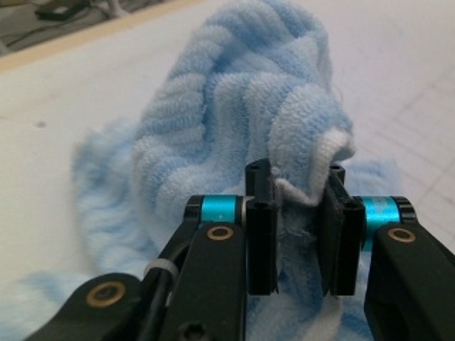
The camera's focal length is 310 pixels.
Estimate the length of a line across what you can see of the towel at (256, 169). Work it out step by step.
Physical size ≈ 19.6 cm
Edges: (73, 169), (395, 169)
Size in the image = 395 − 73 = 322 px
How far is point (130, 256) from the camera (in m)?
0.141
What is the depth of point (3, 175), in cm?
18.9
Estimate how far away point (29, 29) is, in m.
1.707
